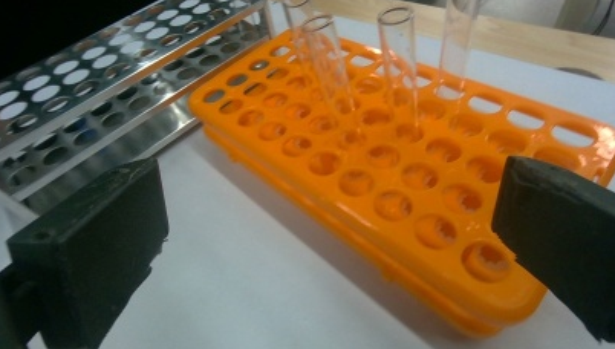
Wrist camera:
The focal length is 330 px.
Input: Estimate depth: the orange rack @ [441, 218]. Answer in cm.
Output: Approximately 15.2 centimeters.
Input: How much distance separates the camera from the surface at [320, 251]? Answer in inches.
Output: Approximately 8.0 inches.
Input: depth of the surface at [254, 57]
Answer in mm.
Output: Approximately 266 millimeters.
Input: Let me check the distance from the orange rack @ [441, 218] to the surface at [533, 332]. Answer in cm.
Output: Approximately 7.4 centimeters.
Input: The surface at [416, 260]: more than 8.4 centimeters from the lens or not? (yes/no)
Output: Yes.
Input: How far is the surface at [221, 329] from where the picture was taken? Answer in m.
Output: Approximately 0.184 meters.
